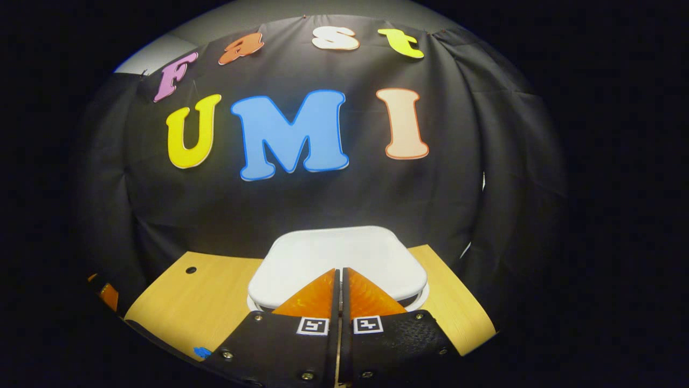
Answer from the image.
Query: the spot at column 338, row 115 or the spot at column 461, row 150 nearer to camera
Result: the spot at column 338, row 115
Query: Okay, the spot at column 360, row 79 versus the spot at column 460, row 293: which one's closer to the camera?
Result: the spot at column 460, row 293
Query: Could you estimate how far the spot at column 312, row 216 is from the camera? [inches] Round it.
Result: 22 inches
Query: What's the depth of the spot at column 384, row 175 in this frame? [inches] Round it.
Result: 22 inches
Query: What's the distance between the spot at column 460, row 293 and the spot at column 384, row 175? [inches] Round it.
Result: 21 inches
